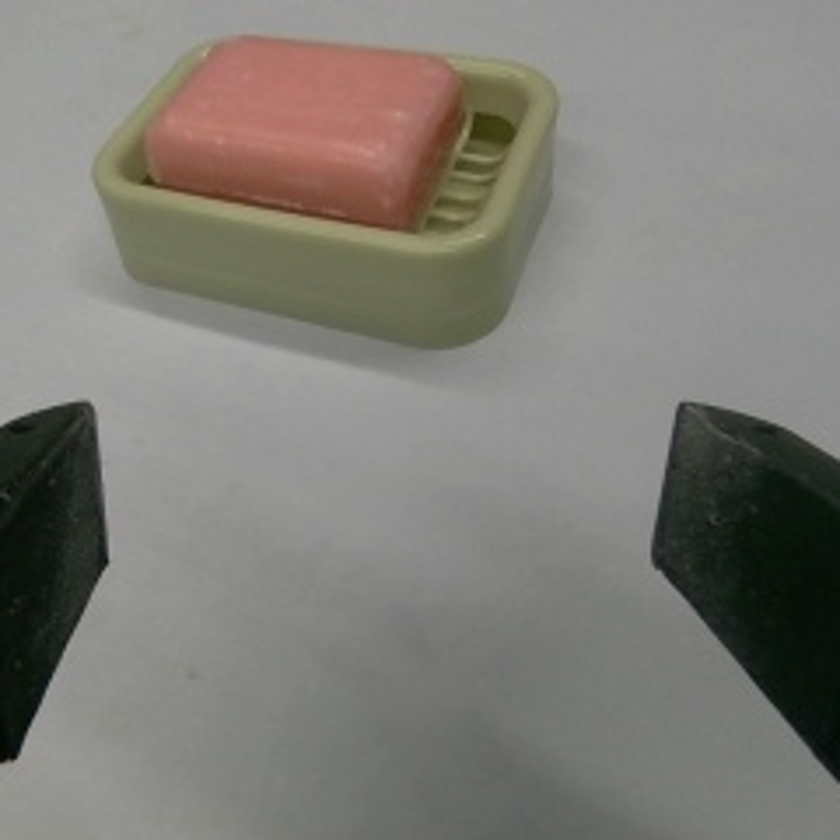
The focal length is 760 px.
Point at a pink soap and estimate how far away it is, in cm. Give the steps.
Pixel: (309, 127)
Edge pixels: (169, 100), (448, 149)
Size in pixels = sqrt((448 - 169)^2 + (149 - 100)^2) = 283 px
Physical size ≈ 7.8 cm
Distance = focal length * physical size / size in pixels = 760 * 7.8 / 283 = 20.9 cm
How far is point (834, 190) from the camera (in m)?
0.219
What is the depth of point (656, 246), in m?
0.216
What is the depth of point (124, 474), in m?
0.196
